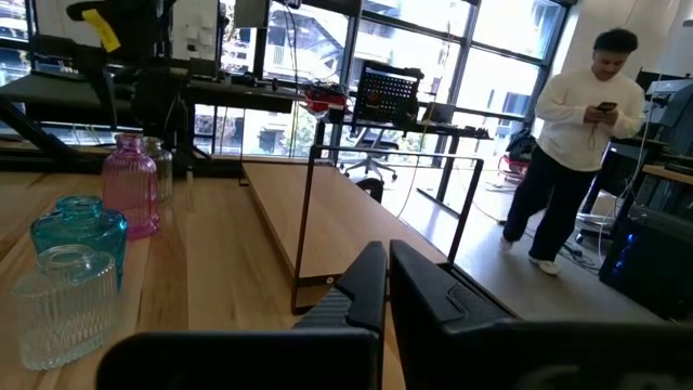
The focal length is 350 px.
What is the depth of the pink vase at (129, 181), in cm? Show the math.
True span ≈ 12.9 cm
Edges: (127, 134), (132, 238)
Span in the image = √((132 − 127)² + (238 − 134)²) = 104 px
Depth = focal length × true span / span in the image = 350 × 12.9 / 104 = 43.4 cm
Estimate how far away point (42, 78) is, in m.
1.092
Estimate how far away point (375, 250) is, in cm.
9.5
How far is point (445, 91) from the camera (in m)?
4.321
